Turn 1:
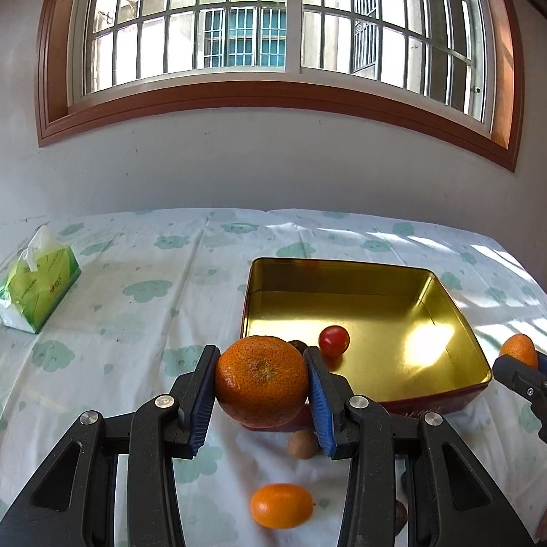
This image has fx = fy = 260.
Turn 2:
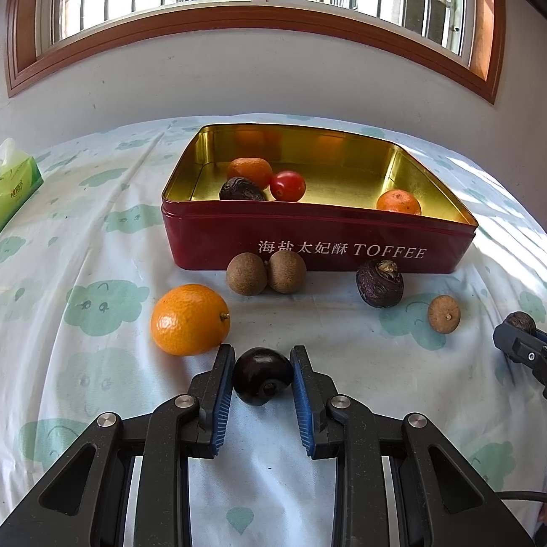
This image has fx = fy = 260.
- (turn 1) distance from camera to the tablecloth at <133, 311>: 28 centimeters
